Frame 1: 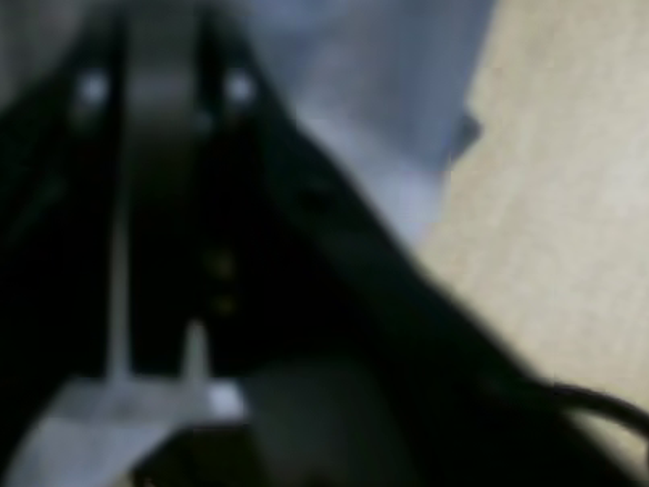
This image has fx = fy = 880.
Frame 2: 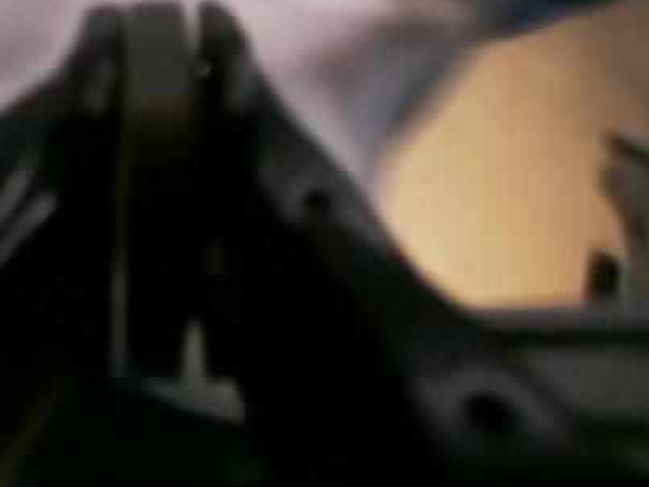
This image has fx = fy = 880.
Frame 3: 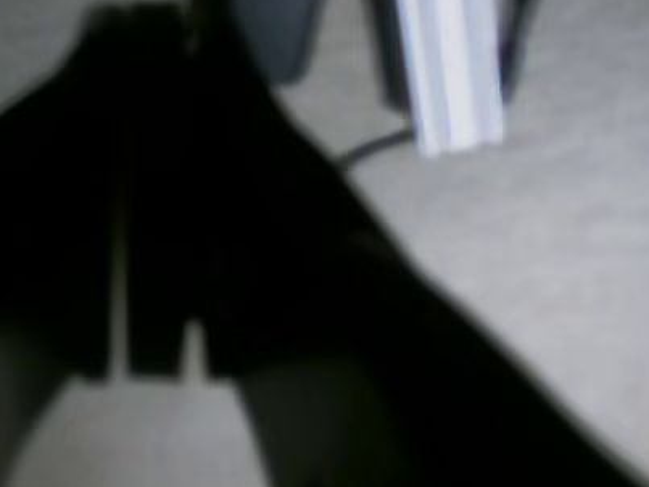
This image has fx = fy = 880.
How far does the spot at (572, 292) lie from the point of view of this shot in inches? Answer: 37.4
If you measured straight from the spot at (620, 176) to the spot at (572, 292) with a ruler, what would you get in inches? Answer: 5.7
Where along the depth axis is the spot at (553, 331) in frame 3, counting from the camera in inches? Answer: 38.8
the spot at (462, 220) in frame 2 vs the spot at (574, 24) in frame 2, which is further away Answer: spot at (574, 24) in frame 2
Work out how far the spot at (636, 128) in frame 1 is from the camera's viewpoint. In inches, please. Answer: 45.5
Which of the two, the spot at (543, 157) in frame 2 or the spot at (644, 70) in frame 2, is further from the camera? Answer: spot at (644, 70) in frame 2
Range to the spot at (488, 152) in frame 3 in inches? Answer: 32.1
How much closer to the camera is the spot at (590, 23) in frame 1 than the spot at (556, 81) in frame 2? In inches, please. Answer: 32.7
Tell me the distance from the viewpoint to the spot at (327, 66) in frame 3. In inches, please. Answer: 28.2
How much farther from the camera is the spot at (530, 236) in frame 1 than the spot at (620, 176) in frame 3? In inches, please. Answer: 10.2
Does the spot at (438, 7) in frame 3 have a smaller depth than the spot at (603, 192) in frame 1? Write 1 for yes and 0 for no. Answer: 1
